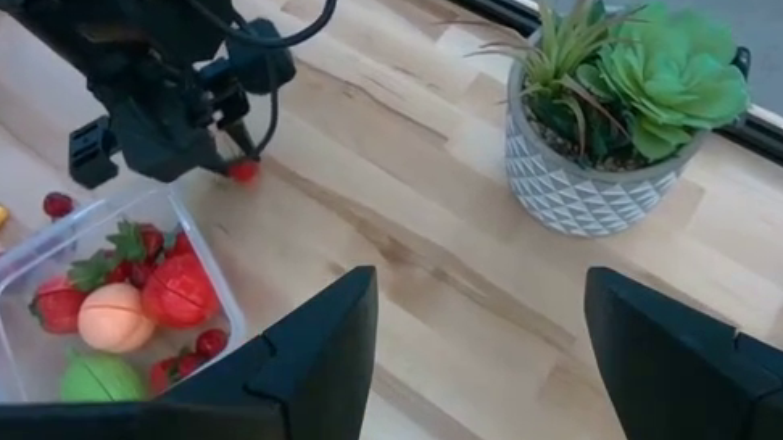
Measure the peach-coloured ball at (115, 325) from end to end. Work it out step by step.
Real span: about 5.1 cm
Edge pixels: (98, 288), (127, 350)
Span in pixels = sqrt((127 - 98)^2 + (350 - 288)^2) = 68 px
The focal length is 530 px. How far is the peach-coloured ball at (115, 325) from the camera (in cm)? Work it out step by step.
Depth = focal length * real span / span in pixels = 530 * 5.1 / 68 = 39.8 cm
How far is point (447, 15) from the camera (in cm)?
51.8
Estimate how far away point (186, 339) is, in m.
0.420
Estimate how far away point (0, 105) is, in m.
0.524
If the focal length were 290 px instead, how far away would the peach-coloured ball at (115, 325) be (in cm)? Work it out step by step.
Depth = focal length * real span / span in pixels = 290 * 5.1 / 68 = 21.8 cm
